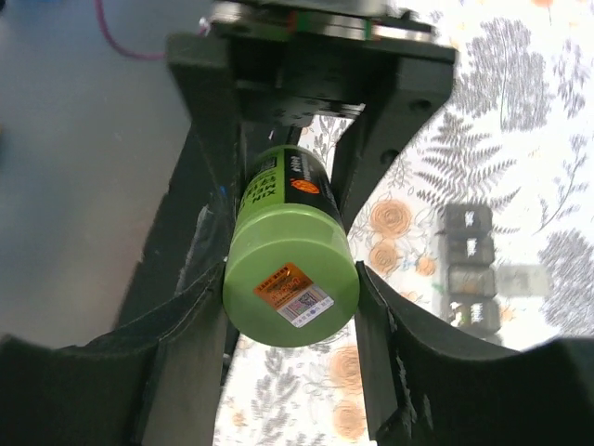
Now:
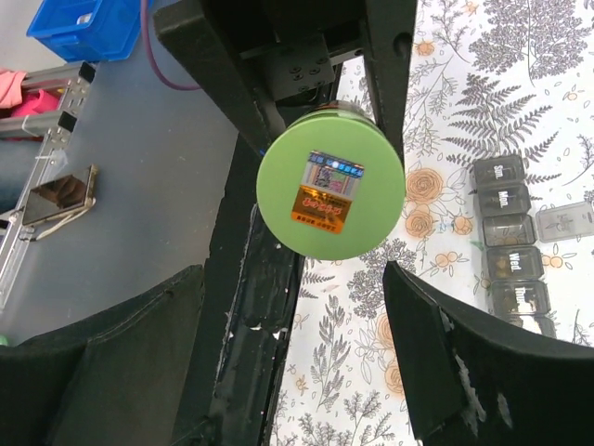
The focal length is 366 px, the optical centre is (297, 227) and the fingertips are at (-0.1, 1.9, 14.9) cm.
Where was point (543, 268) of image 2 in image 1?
[500, 322]
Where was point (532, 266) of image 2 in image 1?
[488, 317]
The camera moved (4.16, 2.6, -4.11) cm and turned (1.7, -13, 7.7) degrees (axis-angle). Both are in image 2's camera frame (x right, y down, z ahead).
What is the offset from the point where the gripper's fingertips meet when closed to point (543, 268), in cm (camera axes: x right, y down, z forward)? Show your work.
Match in image 1: (500, 322)
Lens distortion: small
Corrected for the turn = (500, 322) rotated by (-1.7, 13, -7.7) degrees = (644, 312)
Shift in x = 644 − 543 = 101 px
Pixels from centre = 644 − 297 = 347 px
Depth = (focal length × move right − pixels from centre × move ahead) / shift = (366 × 4.16 − 347 × (-4.11)) / 101 = (1522.56 − (-1426.17)) / 101 = 2948.73 / 101 = 29.2 cm
Right of the camera ≈ 19.9 cm
Down from the camera ≈ 3.4 cm
From the fingertips = (right, down, depth) − fingertips = (19.9, 3.4, 29.2) − (-0.1, 1.9, 14.9) = (20.0, 1.5, 14.3) cm
Between the fingers? no
